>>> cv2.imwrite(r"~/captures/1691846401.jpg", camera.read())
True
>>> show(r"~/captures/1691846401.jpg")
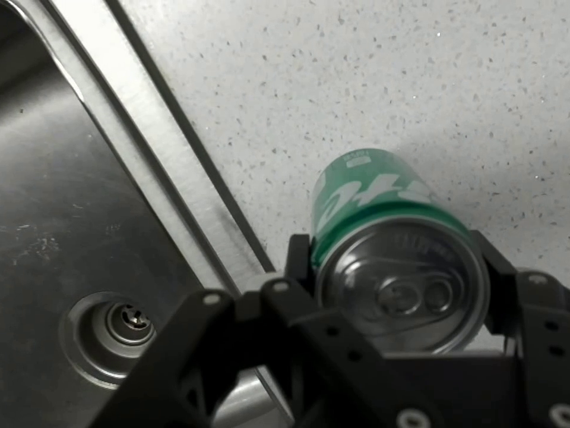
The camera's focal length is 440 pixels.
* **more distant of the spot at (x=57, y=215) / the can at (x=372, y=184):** The spot at (x=57, y=215).
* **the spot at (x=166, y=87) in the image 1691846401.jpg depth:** 26.2 centimeters.
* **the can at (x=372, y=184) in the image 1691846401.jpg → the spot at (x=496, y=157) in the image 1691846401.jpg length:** 14.5 centimeters.
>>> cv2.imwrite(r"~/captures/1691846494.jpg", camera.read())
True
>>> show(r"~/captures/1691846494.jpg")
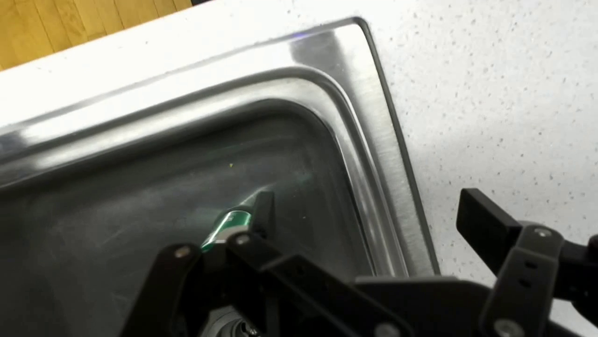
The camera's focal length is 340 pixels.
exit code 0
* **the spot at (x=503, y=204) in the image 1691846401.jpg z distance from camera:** 27.0 centimeters.
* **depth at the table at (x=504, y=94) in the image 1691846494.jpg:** 26.8 centimeters.
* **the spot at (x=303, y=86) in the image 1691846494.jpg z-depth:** 26.7 centimeters.
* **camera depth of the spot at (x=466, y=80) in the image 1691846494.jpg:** 26.6 centimeters.
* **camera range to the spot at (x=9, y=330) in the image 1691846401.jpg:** 47.1 centimeters.
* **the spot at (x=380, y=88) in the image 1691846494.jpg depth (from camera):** 26.3 centimeters.
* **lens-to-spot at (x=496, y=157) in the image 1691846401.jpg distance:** 26.2 centimeters.
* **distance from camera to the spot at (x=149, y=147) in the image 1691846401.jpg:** 27.2 centimeters.
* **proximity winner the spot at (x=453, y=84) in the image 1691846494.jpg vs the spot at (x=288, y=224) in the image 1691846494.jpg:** The spot at (x=453, y=84) in the image 1691846494.jpg.
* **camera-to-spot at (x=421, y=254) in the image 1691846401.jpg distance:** 13.7 centimeters.
